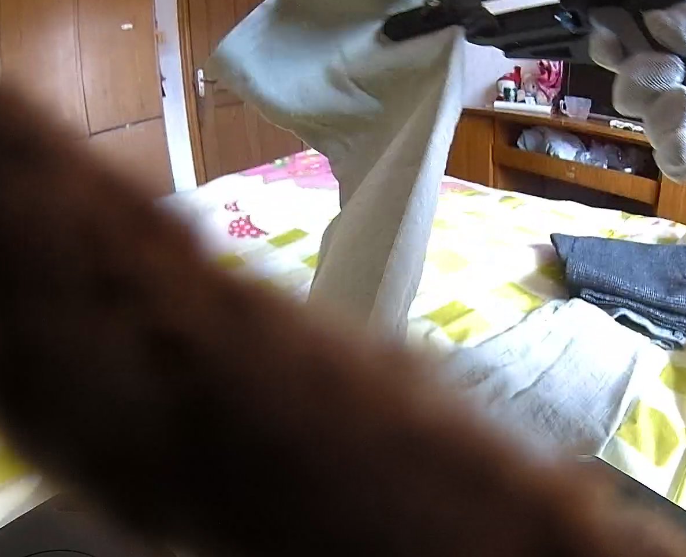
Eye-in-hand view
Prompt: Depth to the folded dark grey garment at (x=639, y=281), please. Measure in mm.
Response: Approximately 403 mm.

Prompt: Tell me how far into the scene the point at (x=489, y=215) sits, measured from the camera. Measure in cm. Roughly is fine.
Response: The depth is 76 cm.

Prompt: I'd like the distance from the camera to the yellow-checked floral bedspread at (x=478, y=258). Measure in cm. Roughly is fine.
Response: Roughly 57 cm from the viewpoint.

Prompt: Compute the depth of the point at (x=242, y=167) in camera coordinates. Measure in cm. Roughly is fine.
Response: 300 cm, roughly.

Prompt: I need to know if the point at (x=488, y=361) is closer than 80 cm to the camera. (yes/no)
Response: Yes.

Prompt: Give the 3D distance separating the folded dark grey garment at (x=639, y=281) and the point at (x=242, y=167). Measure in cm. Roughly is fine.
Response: Best guess: 292 cm.

